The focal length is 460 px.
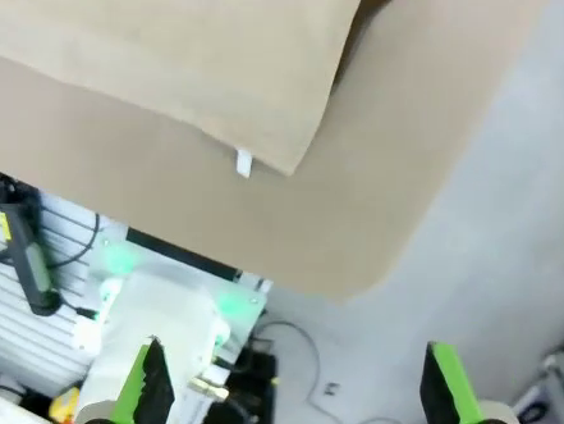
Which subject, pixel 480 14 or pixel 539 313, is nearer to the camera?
pixel 480 14

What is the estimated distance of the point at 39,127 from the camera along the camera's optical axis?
1.218ft

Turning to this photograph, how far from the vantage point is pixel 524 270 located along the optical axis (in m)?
1.48

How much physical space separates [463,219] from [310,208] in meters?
1.16

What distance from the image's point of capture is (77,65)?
0.35 m

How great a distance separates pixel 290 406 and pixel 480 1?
1.84 meters

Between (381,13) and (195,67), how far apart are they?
146 millimetres

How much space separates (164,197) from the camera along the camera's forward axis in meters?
0.40

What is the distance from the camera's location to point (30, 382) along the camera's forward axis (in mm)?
740

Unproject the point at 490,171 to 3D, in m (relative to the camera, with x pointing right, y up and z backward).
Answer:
(0.642, 0.129, -1.334)

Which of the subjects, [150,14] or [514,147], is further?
[514,147]

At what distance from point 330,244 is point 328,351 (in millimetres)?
1385

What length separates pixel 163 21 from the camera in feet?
1.05

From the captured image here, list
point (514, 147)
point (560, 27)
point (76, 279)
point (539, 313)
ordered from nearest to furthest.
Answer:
point (76, 279) → point (560, 27) → point (514, 147) → point (539, 313)

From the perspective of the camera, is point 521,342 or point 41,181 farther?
point 521,342

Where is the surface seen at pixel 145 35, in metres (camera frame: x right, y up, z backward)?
(-0.103, 0.133, -0.323)

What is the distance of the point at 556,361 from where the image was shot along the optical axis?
64.16 inches

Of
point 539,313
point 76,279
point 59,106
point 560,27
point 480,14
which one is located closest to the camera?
point 480,14

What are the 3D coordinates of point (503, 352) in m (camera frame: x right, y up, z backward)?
(0.887, -0.562, -1.662)

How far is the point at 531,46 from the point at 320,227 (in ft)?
3.71

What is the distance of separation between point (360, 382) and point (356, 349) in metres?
0.19

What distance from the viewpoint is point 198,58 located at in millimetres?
331

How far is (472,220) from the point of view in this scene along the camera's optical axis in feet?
4.64
